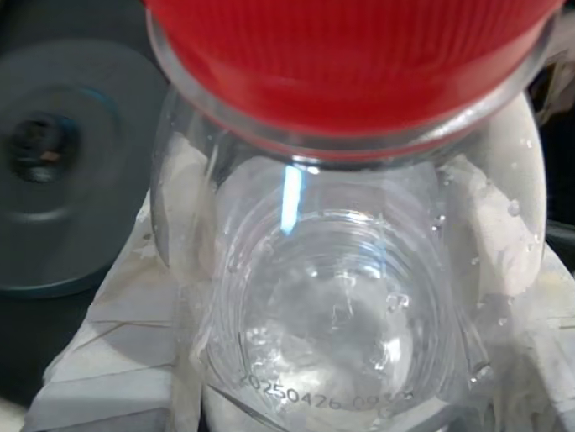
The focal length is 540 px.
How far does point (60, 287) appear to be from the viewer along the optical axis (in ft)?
0.849

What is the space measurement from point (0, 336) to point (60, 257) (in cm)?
4.8

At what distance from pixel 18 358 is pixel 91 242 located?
0.212 feet

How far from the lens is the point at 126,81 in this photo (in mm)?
301

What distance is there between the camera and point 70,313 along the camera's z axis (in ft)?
0.867

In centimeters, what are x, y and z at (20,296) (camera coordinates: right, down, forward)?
(-12.9, 3.9, 26.2)

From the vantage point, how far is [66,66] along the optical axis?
1.013 feet

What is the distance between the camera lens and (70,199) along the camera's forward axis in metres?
0.273

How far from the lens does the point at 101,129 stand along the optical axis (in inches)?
11.36

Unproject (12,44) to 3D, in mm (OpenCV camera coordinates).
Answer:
(-169, -106, 329)

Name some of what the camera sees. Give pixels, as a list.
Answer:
- red cap [358, 3]

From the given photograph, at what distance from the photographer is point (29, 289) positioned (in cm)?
25.7

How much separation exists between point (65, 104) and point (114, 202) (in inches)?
2.73

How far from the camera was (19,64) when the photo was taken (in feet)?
1.019
